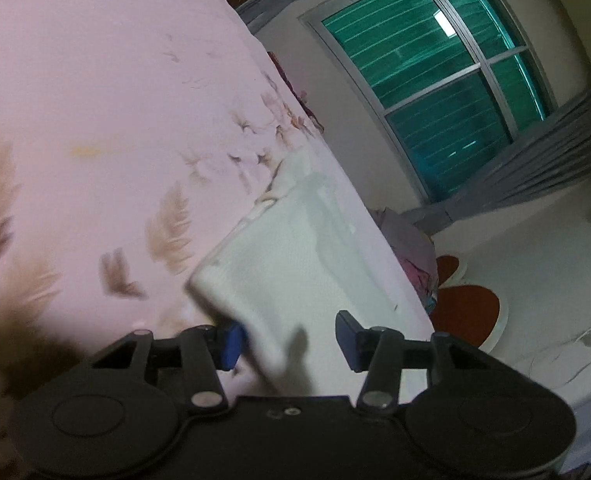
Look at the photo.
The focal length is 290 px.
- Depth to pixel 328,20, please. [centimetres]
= 146.2
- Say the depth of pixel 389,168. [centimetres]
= 182.0
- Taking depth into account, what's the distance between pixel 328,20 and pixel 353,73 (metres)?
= 0.412
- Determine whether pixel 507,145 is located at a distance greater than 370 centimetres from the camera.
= No.
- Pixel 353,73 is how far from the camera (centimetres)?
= 159.4
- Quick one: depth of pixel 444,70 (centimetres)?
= 147.5
